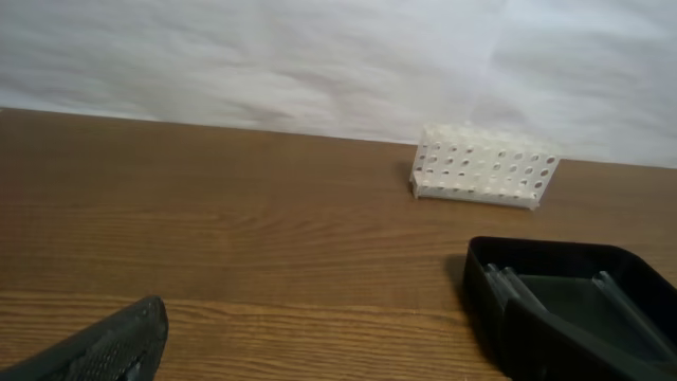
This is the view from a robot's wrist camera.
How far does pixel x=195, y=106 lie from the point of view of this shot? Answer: roughly 60.3 cm
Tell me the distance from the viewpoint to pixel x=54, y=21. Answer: roughly 53.0 cm
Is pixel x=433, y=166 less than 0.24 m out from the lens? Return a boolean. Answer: false
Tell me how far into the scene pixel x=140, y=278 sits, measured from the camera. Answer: roughly 30.8 cm
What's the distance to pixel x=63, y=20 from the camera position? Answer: roughly 53.0 cm
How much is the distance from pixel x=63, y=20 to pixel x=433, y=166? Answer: roughly 60.6 cm
